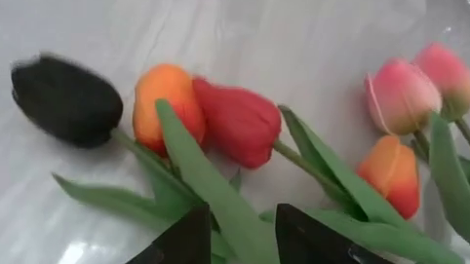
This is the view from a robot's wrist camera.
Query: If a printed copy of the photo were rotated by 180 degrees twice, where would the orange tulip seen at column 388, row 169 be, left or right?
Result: Right.
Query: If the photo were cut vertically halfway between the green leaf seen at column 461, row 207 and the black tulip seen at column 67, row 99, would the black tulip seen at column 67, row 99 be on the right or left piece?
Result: Left.
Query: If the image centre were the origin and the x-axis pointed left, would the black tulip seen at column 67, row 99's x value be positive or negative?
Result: Positive.
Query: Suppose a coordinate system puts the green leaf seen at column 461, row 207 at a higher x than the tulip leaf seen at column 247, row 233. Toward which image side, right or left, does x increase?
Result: Right.
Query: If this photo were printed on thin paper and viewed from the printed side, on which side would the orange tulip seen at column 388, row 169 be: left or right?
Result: Right.
